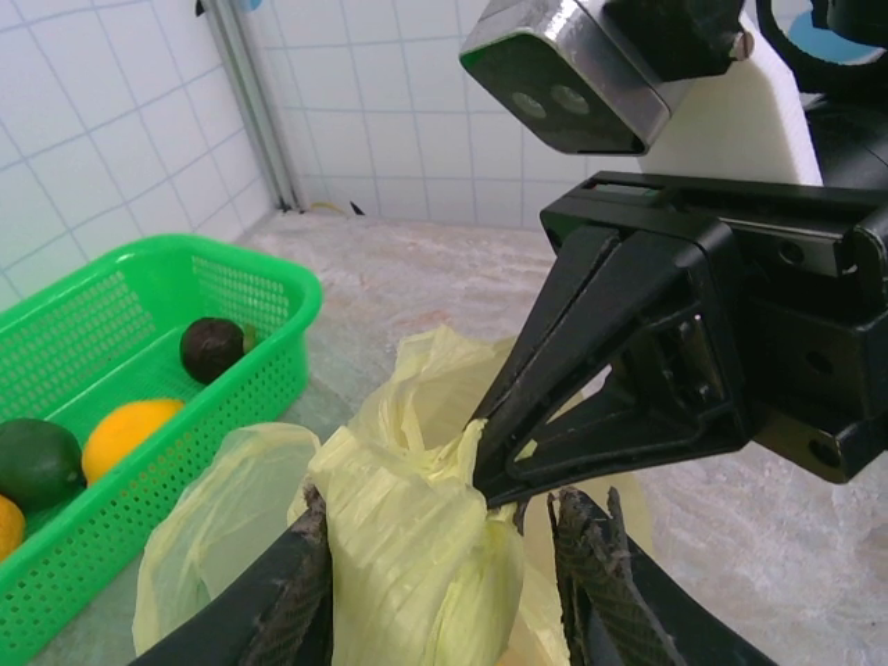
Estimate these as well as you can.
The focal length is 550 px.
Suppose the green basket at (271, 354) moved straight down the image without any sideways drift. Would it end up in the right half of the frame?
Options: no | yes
no

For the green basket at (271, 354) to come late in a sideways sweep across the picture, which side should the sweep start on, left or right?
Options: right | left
right

